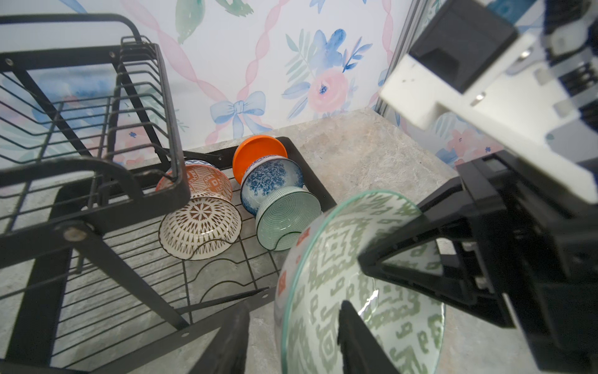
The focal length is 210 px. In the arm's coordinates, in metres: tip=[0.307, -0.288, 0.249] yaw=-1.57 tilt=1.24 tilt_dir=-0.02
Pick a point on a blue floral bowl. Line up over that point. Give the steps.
Blue floral bowl: at (272, 173)
Going straight down, the gripper lands at: (292, 312)
Error right in the picture ≈ -0.027 m
Error up in the picture ≈ 0.281 m
Picture right, in the arm's axes = (cos(yaw), sin(yaw)) = (cos(-1.57), sin(-1.57)) = (0.001, -1.000)
Picture up, in the arm's axes = (-sin(yaw), cos(yaw)) = (1.000, 0.001)
Move = error right · picture right + error up · picture up = -0.027 · (0.001, -1.000) + 0.281 · (1.000, 0.001) = (0.281, 0.027) m
New position = tip + move = (0.307, -0.288) + (0.281, 0.027) = (0.588, -0.261) m
Length of the move = √(0.281² + 0.027²) = 0.282 m
Lined up to begin with (within 0.02 m)? 0.282 ≥ 0.02, so no
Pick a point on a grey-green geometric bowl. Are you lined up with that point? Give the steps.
Grey-green geometric bowl: at (289, 208)
Going straight down, the gripper lands at: (292, 312)
Error right in the picture ≈ 0.007 m
Error up in the picture ≈ 0.201 m
Picture right, in the arm's axes = (cos(yaw), sin(yaw)) = (cos(-1.57), sin(-1.57)) = (0.001, -1.000)
Picture up, in the arm's axes = (-sin(yaw), cos(yaw)) = (1.000, 0.001)
Move = error right · picture right + error up · picture up = 0.007 · (0.001, -1.000) + 0.201 · (1.000, 0.001) = (0.201, -0.007) m
New position = tip + move = (0.307, -0.288) + (0.201, -0.007) = (0.508, -0.295) m
Length of the move = √(0.201² + (-0.007)²) = 0.201 m
Lined up (within 0.02 m)? 0.201 ≥ 0.02, so no
